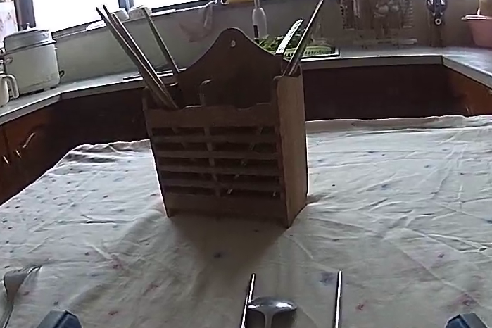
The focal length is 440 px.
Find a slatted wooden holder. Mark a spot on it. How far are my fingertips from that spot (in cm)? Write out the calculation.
Where the fingertips would meet: pixel (263, 308), depth ≈ 12.9 cm
Slatted wooden holder: pixel (233, 155), depth ≈ 40.3 cm
Forward = object depth - fingertip depth = 40.3 - 12.9 = 27.4 cm
Right of the fingertips ≈ -2.6 cm
Down from the fingertips ≈ -6.8 cm
Total distance = sqrt(forward^2 + right^2 + down^2) = sqrt(27.4^2 + (-2.6)^2 + (-6.8)^2) = 28.4 cm
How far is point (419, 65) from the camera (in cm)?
130.6
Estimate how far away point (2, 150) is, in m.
1.270
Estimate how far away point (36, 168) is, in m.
1.442
